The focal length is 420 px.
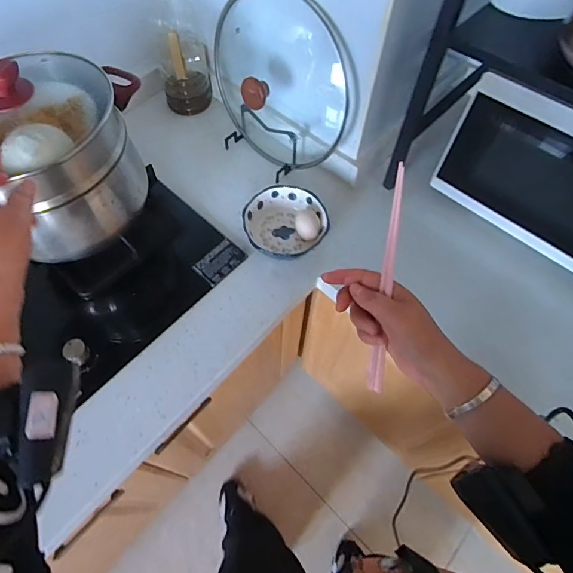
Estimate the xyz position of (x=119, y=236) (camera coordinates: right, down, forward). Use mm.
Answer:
(-286, -90, 678)

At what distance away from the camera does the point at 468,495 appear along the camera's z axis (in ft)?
1.249

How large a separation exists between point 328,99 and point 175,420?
632 mm

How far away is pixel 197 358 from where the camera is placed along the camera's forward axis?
66.9cm

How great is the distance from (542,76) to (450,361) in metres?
0.383

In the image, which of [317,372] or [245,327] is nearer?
[245,327]

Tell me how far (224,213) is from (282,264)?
0.161m

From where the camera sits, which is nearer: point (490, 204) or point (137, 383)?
point (137, 383)

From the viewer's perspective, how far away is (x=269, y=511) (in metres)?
1.317

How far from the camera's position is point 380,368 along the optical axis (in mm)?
459

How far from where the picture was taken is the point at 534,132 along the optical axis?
1.931 ft

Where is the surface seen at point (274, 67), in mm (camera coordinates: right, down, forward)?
(-27, -430, 762)

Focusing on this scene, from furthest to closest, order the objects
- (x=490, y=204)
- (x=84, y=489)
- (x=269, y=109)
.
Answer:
(x=269, y=109) → (x=490, y=204) → (x=84, y=489)

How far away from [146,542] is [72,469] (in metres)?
0.796

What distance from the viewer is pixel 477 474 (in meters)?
0.375

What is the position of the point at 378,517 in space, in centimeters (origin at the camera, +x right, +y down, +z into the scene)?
(27.7, 71.1, 146.0)

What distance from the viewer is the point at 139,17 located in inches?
31.68

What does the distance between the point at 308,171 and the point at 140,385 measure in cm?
50.7

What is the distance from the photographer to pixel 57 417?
26.1 cm

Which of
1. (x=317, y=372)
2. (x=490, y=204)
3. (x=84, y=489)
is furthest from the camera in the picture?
(x=317, y=372)

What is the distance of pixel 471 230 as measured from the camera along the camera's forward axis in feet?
2.588

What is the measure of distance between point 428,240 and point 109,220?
0.585 metres

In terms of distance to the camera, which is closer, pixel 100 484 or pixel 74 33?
pixel 100 484
